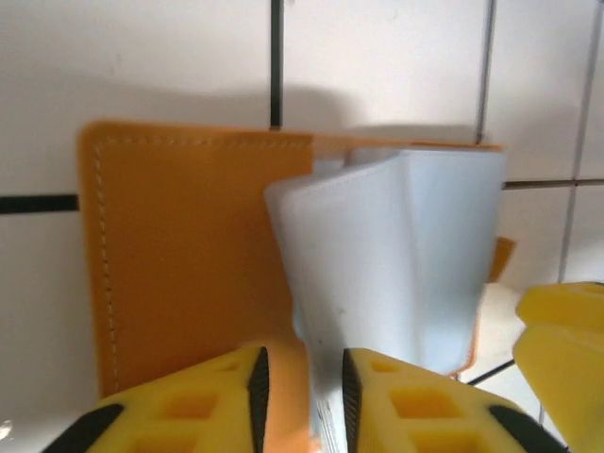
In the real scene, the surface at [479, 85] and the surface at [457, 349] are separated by 0.109 metres, point to point.
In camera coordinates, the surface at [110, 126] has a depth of 0.070 metres.
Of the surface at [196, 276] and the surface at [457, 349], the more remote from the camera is the surface at [457, 349].
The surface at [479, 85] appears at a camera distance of 0.154 metres.
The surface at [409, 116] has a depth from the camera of 0.134 metres.
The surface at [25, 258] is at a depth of 0.079 metres.
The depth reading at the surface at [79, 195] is 0.077 metres.
